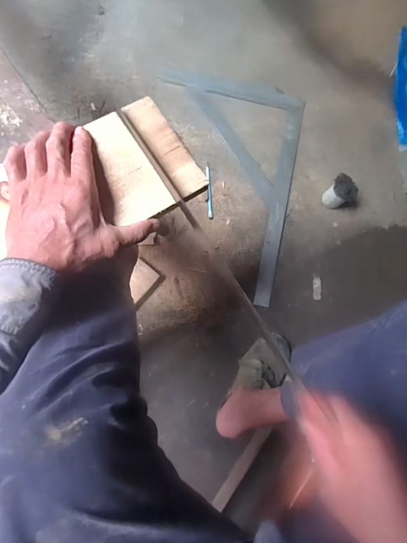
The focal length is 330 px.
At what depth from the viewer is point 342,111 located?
919 millimetres

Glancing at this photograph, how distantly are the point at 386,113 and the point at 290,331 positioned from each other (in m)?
0.675

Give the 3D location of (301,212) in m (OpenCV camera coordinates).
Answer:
(0.270, -0.163, 0.900)

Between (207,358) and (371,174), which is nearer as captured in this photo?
(207,358)

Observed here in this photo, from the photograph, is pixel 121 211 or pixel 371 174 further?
pixel 371 174

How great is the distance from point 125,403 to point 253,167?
0.789 meters

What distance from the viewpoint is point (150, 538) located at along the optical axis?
229 mm

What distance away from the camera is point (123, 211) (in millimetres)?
355

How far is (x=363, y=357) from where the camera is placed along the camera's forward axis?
1.585 feet

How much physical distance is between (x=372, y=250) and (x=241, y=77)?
24.03 inches

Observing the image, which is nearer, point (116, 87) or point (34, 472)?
point (34, 472)

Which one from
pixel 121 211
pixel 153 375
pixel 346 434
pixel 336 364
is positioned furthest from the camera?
pixel 153 375

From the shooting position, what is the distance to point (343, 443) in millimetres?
285

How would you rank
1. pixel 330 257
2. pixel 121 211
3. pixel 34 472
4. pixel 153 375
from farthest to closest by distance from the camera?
pixel 330 257
pixel 153 375
pixel 121 211
pixel 34 472

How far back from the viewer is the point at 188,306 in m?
0.837

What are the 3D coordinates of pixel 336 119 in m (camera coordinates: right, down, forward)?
(0.374, -0.429, 0.924)

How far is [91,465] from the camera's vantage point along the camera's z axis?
0.692 ft

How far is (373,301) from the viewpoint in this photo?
2.863 ft

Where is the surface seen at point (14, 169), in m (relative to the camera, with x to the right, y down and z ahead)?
(-0.191, -0.103, 0.331)

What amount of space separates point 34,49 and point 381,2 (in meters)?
1.023

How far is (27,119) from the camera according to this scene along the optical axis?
386mm

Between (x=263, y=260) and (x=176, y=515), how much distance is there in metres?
0.669

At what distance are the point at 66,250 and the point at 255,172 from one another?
27.90 inches
